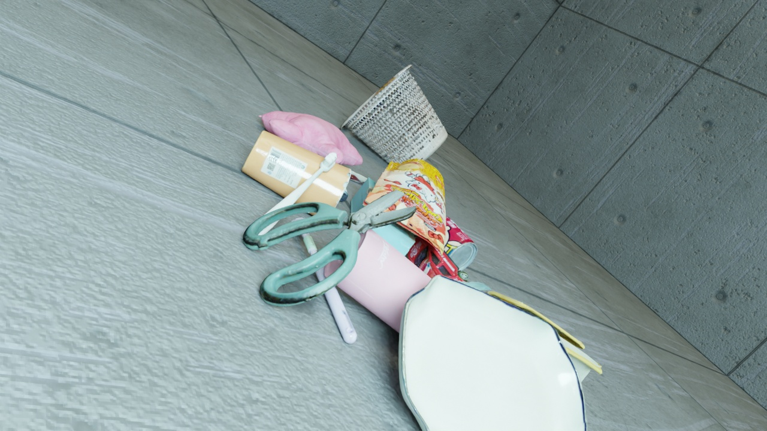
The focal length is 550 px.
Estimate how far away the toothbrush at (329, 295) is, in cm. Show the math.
Edges: (304, 234), (352, 343)
Actual span across the view ≈ 12.2 cm
Span in pixels = sqrt((352 - 304)^2 + (343 - 234)^2) = 119 px
Distance from the camera = focal length * actual span / span in pixels = 550 * 12.2 / 119 = 56.4 cm
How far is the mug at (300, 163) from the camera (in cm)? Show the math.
Edges: (250, 151), (344, 193)
Actual span across the view ≈ 13.2 cm
Span in pixels = sqrt((344 - 250)^2 + (193 - 151)^2) = 103 px
Distance from the camera = focal length * actual span / span in pixels = 550 * 13.2 / 103 = 70.5 cm
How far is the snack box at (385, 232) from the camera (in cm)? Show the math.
Edges: (356, 191), (415, 241)
Actual span across the view ≈ 11.3 cm
Span in pixels = sqrt((415 - 356)^2 + (241 - 191)^2) = 77 px
Distance from the camera = focal length * actual span / span in pixels = 550 * 11.3 / 77 = 80.7 cm
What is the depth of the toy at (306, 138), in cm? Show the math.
Edges: (261, 115), (363, 160)
Actual span across the view ≈ 18.3 cm
Span in pixels = sqrt((363 - 261)^2 + (160 - 115)^2) = 111 px
Distance from the camera = focal length * actual span / span in pixels = 550 * 18.3 / 111 = 90.7 cm
